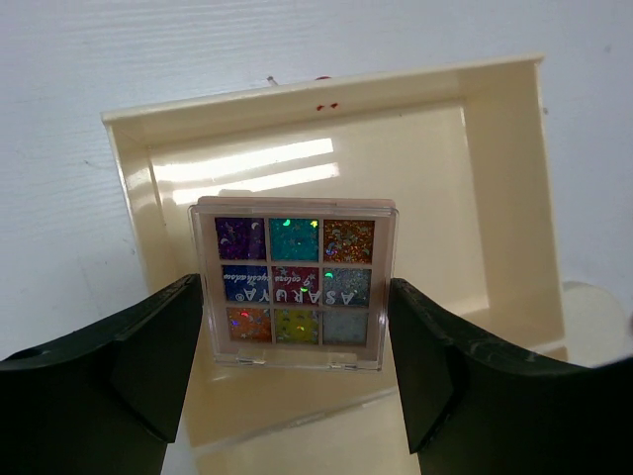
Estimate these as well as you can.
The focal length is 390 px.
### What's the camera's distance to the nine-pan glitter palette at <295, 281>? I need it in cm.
14.6 cm.

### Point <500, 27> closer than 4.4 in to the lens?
No.

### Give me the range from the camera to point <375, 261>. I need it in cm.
14.0 cm.

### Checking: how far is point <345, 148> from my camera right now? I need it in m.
0.261 m.

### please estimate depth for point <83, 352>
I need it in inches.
2.9 in.

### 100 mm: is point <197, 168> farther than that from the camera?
Yes.

